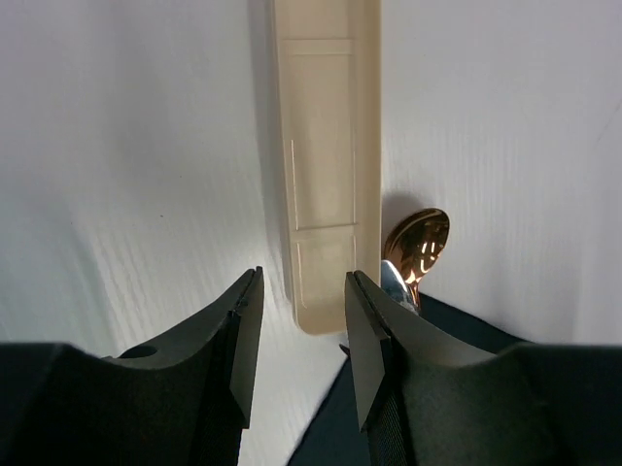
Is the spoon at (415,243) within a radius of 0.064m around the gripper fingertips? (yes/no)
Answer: no
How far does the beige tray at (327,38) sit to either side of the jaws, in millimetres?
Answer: That's 12mm right.
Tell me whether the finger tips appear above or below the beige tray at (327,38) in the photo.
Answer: In the photo, the finger tips are below the beige tray at (327,38).
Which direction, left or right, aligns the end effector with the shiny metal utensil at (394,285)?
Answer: right
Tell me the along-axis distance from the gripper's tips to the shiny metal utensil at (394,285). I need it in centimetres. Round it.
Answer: That'd be 4cm.
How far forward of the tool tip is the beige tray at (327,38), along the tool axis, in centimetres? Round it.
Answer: Something like 11cm.
